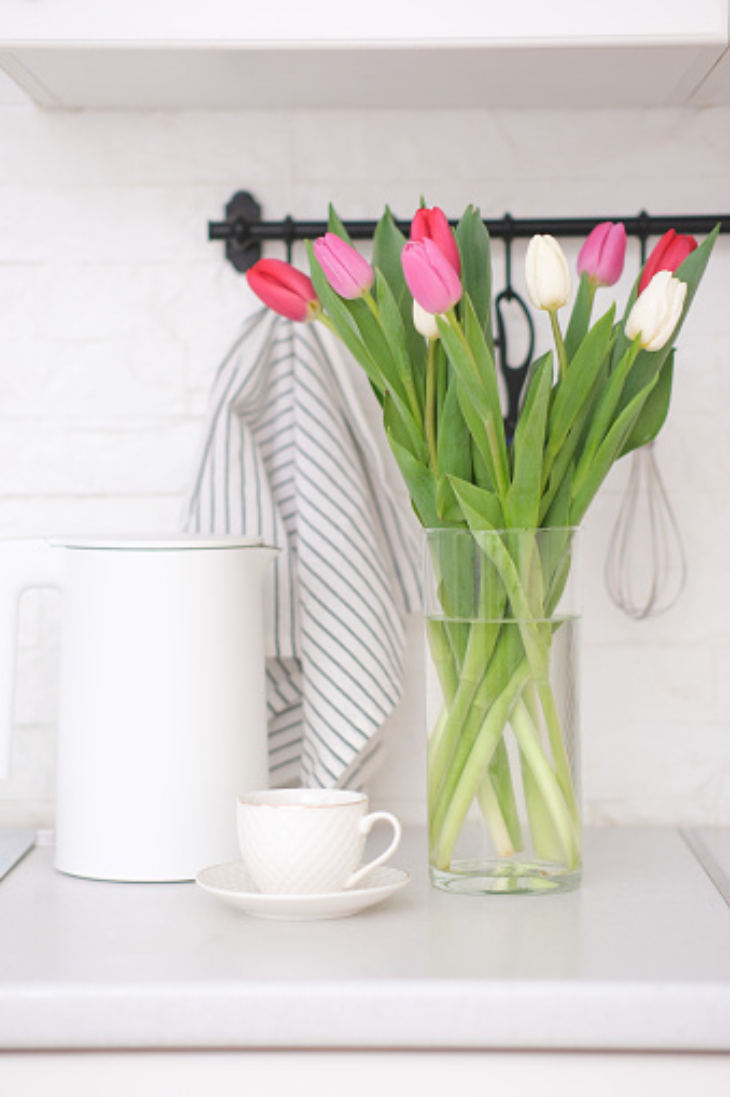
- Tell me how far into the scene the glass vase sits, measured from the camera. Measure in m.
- About 1.44 metres
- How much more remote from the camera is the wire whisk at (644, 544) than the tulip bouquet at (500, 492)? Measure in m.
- About 0.29 metres
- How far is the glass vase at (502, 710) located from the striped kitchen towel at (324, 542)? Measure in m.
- About 0.25 metres
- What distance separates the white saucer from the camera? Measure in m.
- About 1.35 metres
